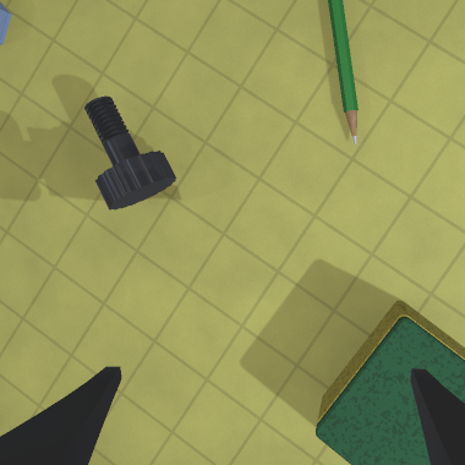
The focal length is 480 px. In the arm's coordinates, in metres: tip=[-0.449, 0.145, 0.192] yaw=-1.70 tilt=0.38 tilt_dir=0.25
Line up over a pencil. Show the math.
Pencil: pixel (337, 12)
Where the gripper would land: (304, 300)
Gap right in the image ≈ 0.017 m
Gap up in the image ≈ 0.156 m
Image right, in the arm's axes = (cos(yaw), sin(yaw)) = (cos(-1.70), sin(-1.70)) = (-0.129, -0.992)
Image up, in the arm's axes = (-sin(yaw), cos(yaw)) = (0.992, -0.129)
Move = gap right × image right + gap up × image up = 0.017 × (-0.129, -0.992) + 0.156 × (0.992, -0.129) = (0.153, -0.037) m
Target = tip + move = (-0.449, 0.145) + (0.153, -0.037) = (-0.296, 0.108) m
Length of the move = √(0.153² + (-0.037)²) = 0.157 m
Already lined up (within 0.02 m)? 0.157 ≥ 0.02, so no
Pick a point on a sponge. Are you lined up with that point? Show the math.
Sponge: pixel (387, 411)
Where the gripper would land: (304, 300)
Gap right in the image ≈ 0.045 m
Gap up in the image ≈ -0.041 m
Image right, in the arm's axes = (cos(yaw), sin(yaw)) = (cos(-1.70), sin(-1.70)) = (-0.129, -0.992)
Image up, in the arm's axes = (-sin(yaw), cos(yaw)) = (0.992, -0.129)
Move = gap right × image right + gap up × image up = 0.045 × (-0.129, -0.992) + (-0.041) × (0.992, -0.129) = (-0.046, -0.039) m
Target = tip + move = (-0.449, 0.145) + (-0.046, -0.039) = (-0.495, 0.106) m
Length of the move = √((-0.046)² + (-0.039)²) = 0.060 m
Lined up (within 0.02 m)? 0.060 ≥ 0.02, so no
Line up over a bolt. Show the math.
Bolt: pixel (131, 168)
Where the gripper would land: (304, 300)
Gap right in the image ≈ -0.084 m
Gap up in the image ≈ 0.072 m
Image right, in the arm's axes = (cos(yaw), sin(yaw)) = (cos(-1.70), sin(-1.70)) = (-0.129, -0.992)
Image up, in the arm's axes = (-sin(yaw), cos(yaw)) = (0.992, -0.129)
Move = gap right × image right + gap up × image up = -0.084 × (-0.129, -0.992) + 0.072 × (0.992, -0.129) = (0.082, 0.074) m
Target = tip + move = (-0.449, 0.145) + (0.082, 0.074) = (-0.367, 0.219) m
Length of the move = √(0.082² + 0.074²) = 0.110 m
Already lined up (within 0.02 m)? 0.110 ≥ 0.02, so no
